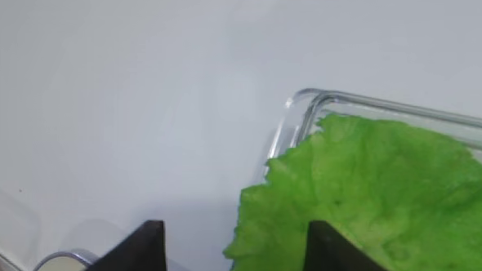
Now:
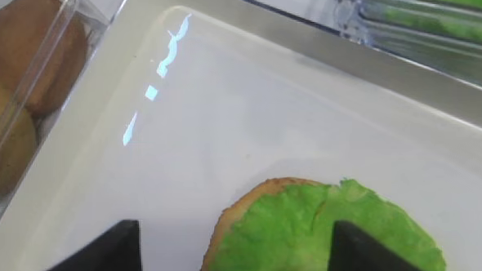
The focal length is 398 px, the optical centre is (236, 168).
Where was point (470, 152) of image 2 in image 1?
out of view
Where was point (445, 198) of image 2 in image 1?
out of view
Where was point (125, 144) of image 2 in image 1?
out of view
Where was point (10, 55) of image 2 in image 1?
out of view
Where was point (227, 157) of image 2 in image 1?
out of view
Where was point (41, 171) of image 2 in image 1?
out of view
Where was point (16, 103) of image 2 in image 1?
out of view
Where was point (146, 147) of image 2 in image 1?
out of view
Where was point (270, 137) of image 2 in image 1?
out of view
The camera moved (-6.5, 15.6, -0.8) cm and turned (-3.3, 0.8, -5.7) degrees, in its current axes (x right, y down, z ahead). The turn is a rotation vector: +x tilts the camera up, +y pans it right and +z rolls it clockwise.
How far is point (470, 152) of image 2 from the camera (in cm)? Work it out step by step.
Match in image 1: out of view, so can't triangulate
Depth ≈ 19.7 cm
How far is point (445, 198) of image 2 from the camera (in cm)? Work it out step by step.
Match in image 1: out of view, so can't triangulate
Depth ≈ 19.7 cm
